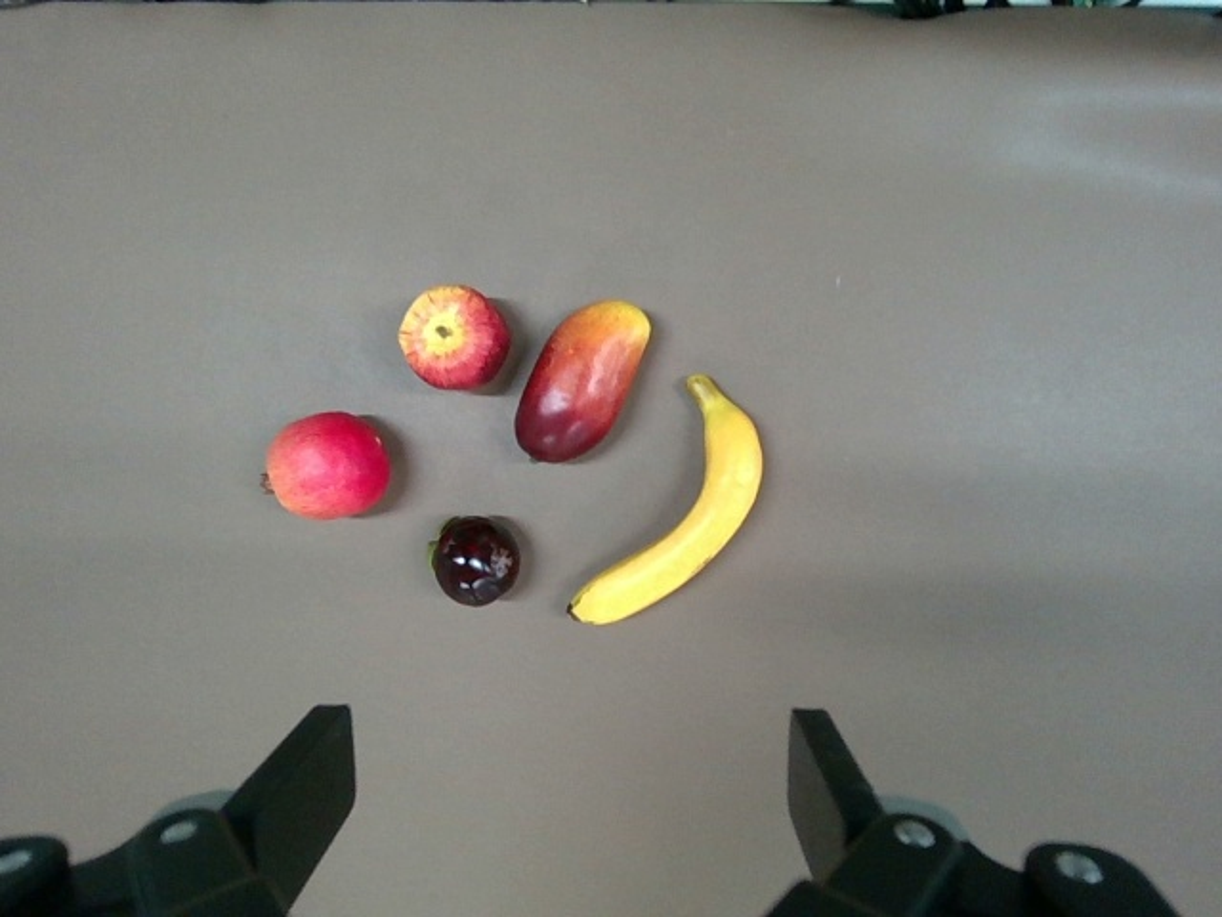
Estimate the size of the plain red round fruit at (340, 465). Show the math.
True size ≈ 8.0 cm
Edge pixels: (266, 465), (390, 465)
Size in pixels = 390 - 266 = 124 px
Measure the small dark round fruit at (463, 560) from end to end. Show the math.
True size ≈ 6.0 cm
Edge pixels: (430, 560), (520, 560)
Size in pixels = 520 - 430 = 90 px
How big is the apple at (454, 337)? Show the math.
True size ≈ 6.9 cm
Edge pixels: (416, 299), (493, 376)
Size in pixels = √((493 - 416)² + (376 - 299)²) = 109 px
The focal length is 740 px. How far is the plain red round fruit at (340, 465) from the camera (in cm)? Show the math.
Distance = focal length · true size / size in pixels = 740 · 8.0 / 124 = 47.7 cm
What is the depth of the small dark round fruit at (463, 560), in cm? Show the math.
Distance = focal length · true size / size in pixels = 740 · 6.0 / 90 = 49.3 cm
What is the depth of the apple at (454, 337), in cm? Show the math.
Distance = focal length · true size / size in pixels = 740 · 6.9 / 109 = 46.8 cm
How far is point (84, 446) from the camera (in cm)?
56.3
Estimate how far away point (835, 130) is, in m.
0.508
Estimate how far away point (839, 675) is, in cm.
52.9
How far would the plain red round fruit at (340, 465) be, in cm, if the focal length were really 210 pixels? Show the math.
Distance = focal length · true size / size in pixels = 210 · 8.0 / 124 = 13.5 cm
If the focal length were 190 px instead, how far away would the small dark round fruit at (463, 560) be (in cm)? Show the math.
Distance = focal length · true size / size in pixels = 190 · 6.0 / 90 = 12.7 cm
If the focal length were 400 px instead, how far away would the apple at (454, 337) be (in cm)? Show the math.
Distance = focal length · true size / size in pixels = 400 · 6.9 / 109 = 25.3 cm
